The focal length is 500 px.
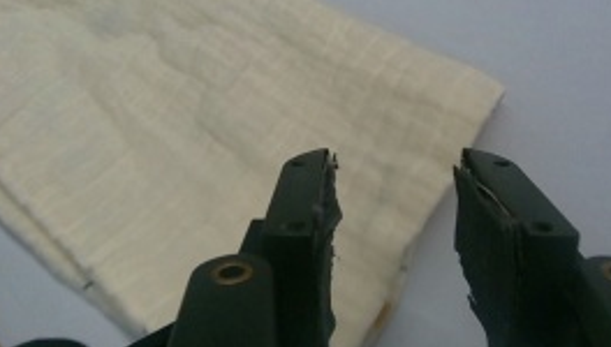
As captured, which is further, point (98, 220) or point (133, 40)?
point (133, 40)

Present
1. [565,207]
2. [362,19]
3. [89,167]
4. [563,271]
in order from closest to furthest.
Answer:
[563,271] < [565,207] < [89,167] < [362,19]

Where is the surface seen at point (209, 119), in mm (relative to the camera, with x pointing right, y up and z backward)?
(-35, 20, -190)

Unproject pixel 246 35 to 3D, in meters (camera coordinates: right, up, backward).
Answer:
(-0.024, 0.057, -0.211)

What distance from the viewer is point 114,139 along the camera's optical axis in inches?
7.62

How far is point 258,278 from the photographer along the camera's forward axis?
0.229ft

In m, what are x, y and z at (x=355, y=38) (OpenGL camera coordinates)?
(0.020, 0.054, -0.196)

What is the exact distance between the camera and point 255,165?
0.175 m

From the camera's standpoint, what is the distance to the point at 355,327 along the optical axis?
146 mm

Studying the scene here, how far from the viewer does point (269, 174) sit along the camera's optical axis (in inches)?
6.76

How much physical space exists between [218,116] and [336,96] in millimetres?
44

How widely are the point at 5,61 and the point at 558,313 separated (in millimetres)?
234

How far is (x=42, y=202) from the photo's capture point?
0.184m

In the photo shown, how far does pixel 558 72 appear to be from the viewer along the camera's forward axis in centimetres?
18.7

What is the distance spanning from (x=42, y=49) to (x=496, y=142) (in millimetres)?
191

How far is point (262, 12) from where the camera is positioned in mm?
217

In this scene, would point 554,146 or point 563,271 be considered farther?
point 554,146

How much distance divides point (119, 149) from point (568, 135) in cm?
16.3

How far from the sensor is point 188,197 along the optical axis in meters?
0.174

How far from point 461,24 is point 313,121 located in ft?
0.275

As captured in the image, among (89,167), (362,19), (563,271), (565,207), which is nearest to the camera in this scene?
(563,271)

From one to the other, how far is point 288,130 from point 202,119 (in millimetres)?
34

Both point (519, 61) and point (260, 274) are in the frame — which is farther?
point (519, 61)
